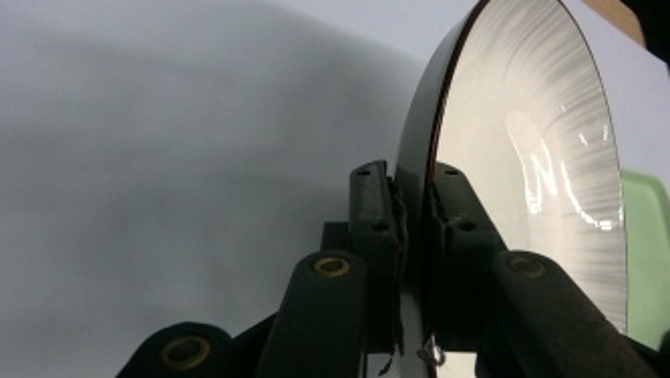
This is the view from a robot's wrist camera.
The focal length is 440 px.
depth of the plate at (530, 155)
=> Approximately 19.3 centimetres.
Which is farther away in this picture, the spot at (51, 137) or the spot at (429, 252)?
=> Probably the spot at (51, 137).
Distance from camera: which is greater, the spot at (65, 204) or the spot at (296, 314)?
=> The spot at (65, 204) is further.
